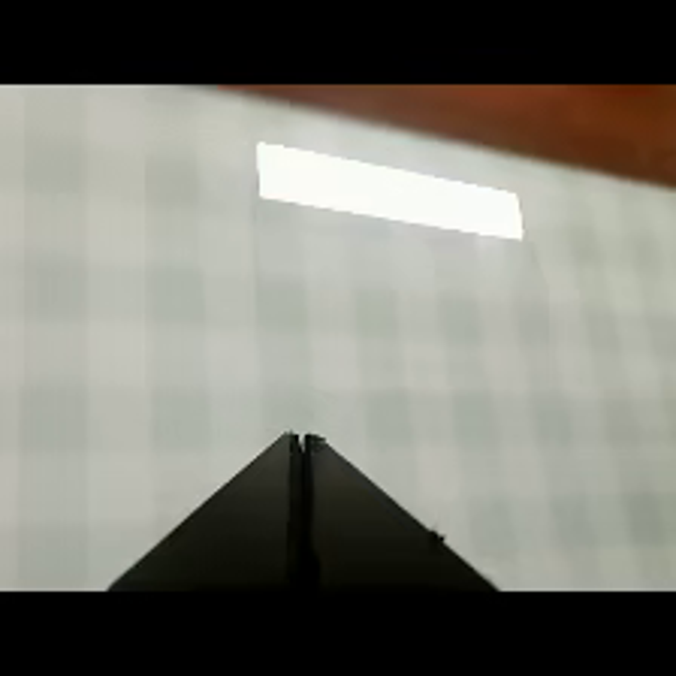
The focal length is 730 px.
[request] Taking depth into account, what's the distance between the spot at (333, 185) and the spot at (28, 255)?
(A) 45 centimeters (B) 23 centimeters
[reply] B
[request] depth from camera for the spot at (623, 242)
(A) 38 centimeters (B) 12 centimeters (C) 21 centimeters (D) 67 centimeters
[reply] D
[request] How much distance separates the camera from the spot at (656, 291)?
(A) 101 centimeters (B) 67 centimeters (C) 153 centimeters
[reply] B
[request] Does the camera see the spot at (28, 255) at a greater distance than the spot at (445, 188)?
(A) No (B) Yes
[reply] A
